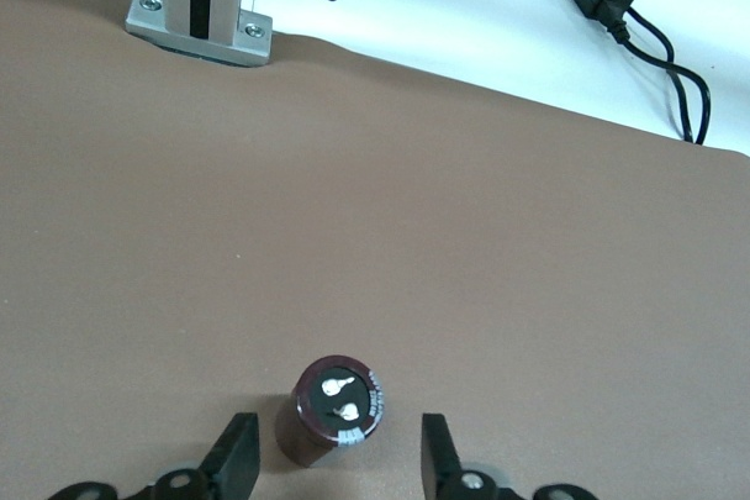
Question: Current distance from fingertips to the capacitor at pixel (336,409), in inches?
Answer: 0.9 in

